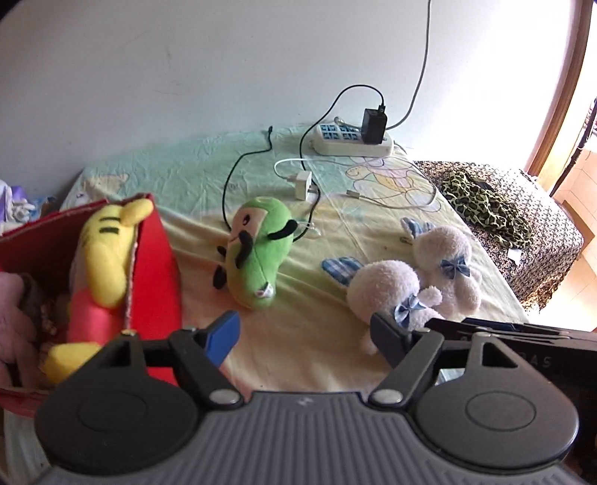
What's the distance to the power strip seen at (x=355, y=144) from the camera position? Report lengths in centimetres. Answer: roughly 52.9 centimetres
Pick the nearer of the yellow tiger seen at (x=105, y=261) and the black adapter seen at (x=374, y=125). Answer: the yellow tiger
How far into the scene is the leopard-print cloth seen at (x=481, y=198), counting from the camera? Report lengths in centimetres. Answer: roughly 64.2 centimetres
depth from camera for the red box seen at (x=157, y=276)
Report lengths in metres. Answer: roughly 0.228 metres
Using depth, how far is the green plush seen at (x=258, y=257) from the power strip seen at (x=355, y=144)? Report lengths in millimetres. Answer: roughly 361 millimetres
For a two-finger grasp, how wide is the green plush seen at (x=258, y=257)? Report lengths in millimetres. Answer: roughly 67 millimetres
